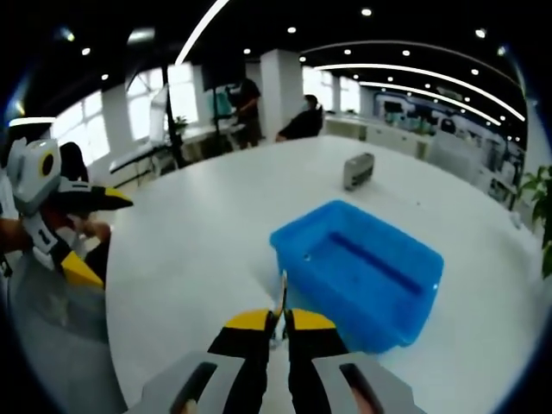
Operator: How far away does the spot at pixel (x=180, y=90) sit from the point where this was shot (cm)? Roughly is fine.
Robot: Looks like 274 cm.
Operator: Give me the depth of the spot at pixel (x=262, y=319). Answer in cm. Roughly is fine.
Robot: Somewhere near 9 cm.
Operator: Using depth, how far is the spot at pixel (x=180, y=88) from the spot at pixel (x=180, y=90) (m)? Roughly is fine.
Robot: It comes to 0.06 m.
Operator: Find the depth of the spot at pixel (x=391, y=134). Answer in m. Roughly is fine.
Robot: 1.92 m or so.
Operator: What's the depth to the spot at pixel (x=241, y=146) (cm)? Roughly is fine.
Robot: Close to 223 cm.
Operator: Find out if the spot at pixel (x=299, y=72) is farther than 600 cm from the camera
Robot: No.
